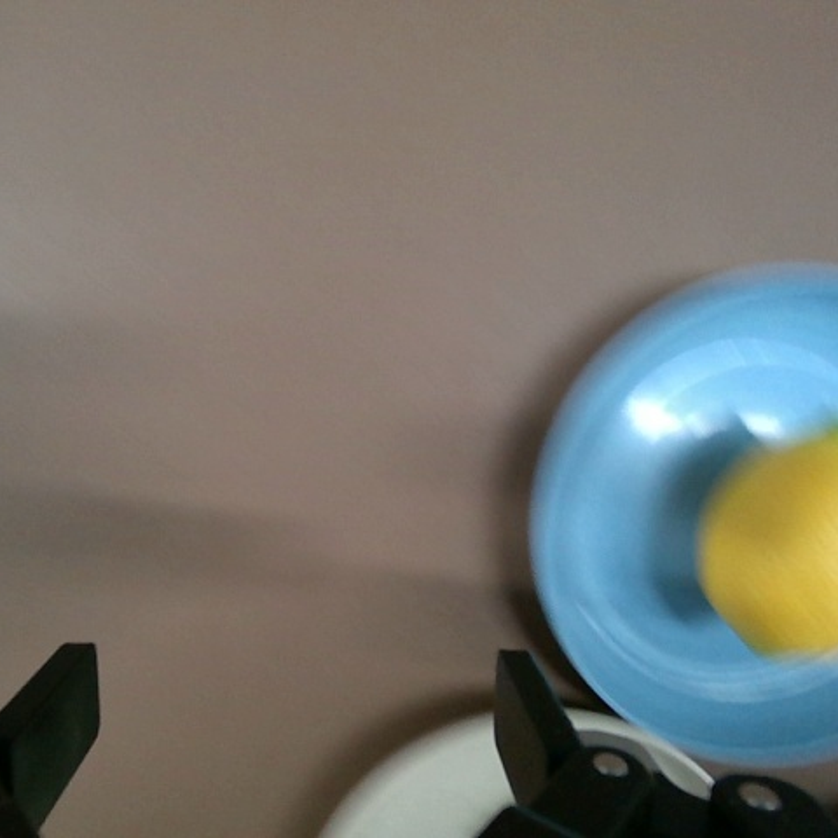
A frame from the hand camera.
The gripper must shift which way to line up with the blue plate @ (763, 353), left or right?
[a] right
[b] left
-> [a]
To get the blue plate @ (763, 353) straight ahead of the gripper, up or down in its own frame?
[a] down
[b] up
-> [b]
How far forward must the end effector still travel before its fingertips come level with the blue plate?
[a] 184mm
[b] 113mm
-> [b]
